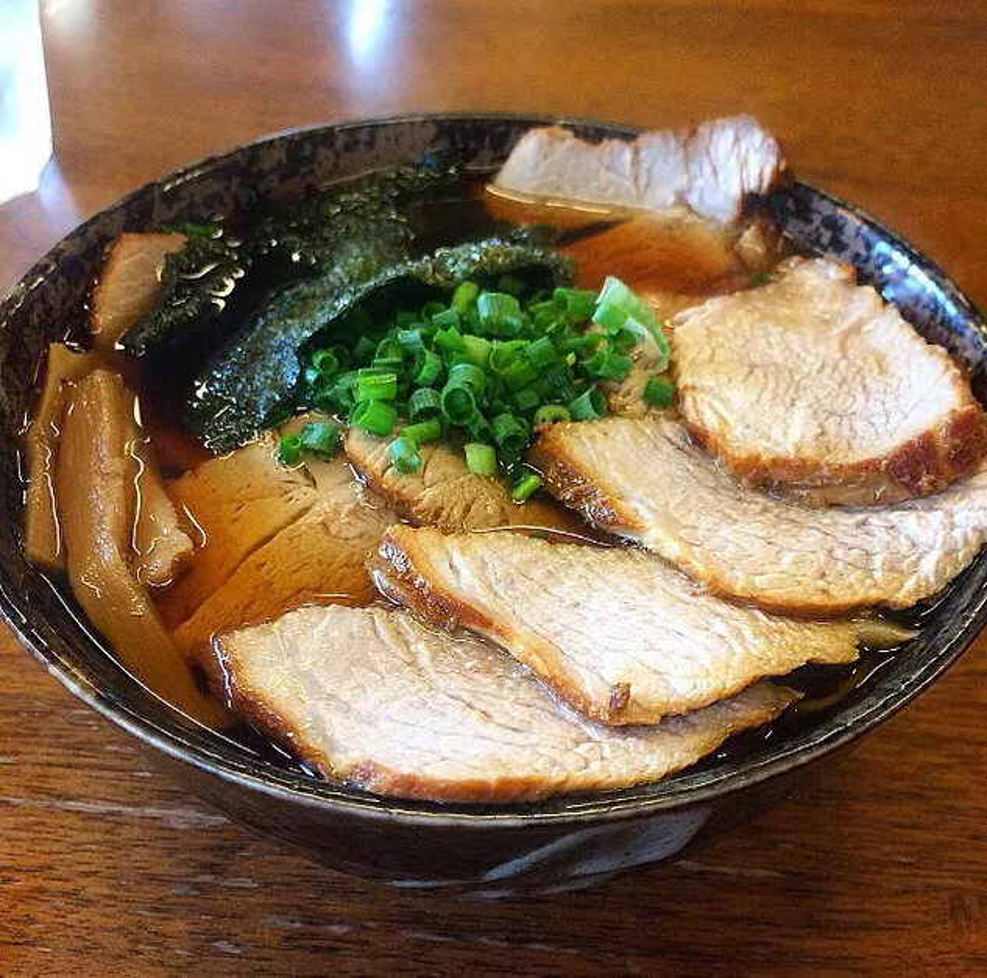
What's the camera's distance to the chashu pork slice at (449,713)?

About 27.3 cm.

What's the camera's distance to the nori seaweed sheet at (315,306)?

About 34.0 cm.

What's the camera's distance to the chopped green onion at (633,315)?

About 33.7 cm.

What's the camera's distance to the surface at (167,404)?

About 33.4 cm.

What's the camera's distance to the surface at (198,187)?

About 36.0 cm.

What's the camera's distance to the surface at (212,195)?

About 36.4 cm.

